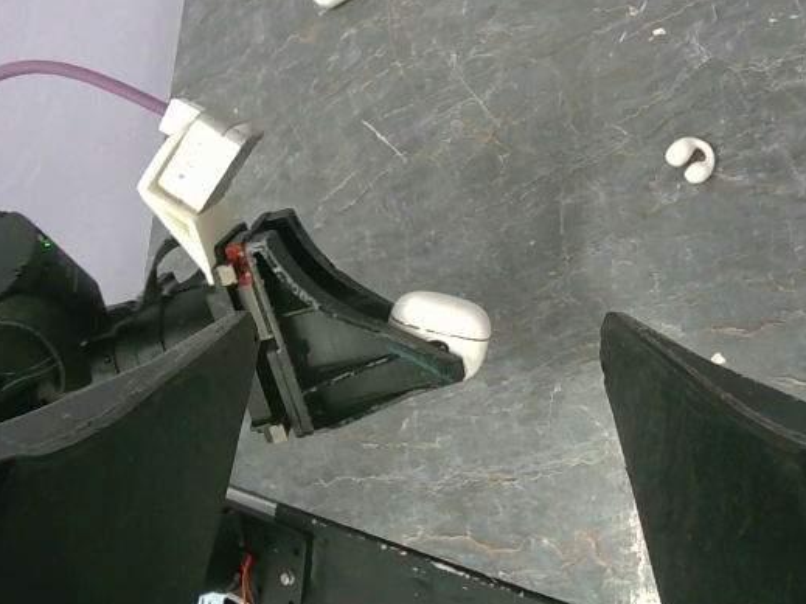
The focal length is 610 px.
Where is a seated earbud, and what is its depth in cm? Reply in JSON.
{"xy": [684, 148], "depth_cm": 34.8}
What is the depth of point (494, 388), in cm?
41.0
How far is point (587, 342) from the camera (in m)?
0.376
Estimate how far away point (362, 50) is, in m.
0.548
